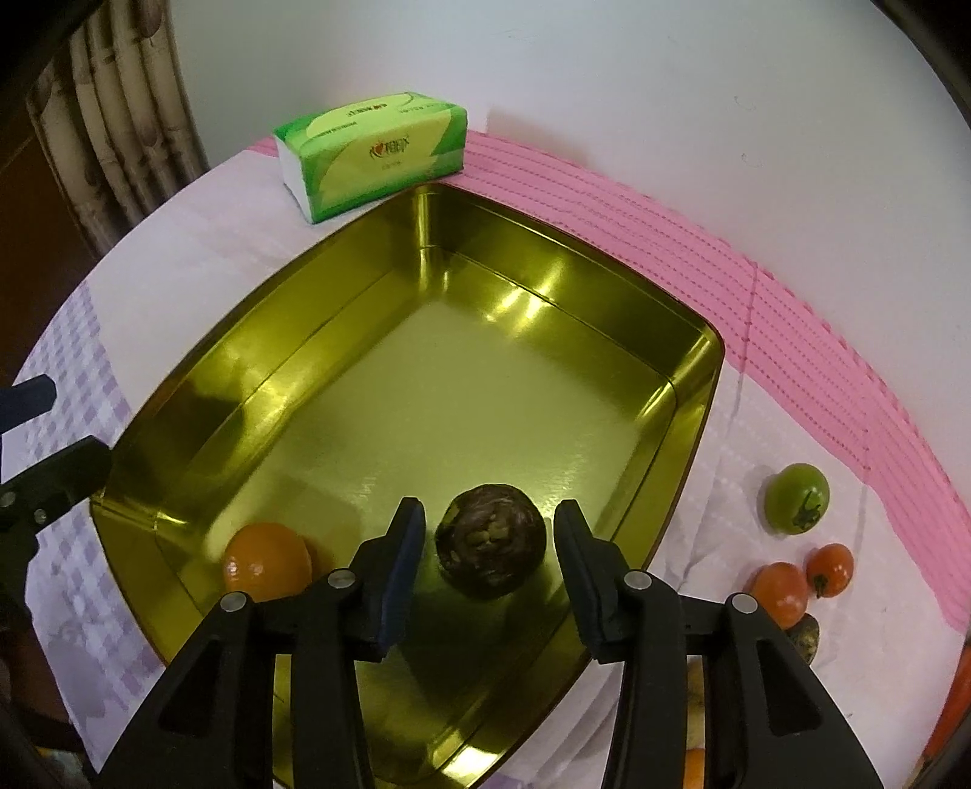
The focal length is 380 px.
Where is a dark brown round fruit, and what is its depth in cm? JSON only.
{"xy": [490, 541], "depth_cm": 11.7}
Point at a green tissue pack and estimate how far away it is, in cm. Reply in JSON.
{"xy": [371, 152], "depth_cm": 20.6}
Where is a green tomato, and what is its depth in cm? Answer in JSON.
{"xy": [797, 498], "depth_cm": 13.3}
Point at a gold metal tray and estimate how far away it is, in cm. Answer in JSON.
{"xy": [698, 358], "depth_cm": 15.4}
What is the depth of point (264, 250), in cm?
21.3
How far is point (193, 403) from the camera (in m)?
0.13
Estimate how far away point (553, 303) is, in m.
0.20
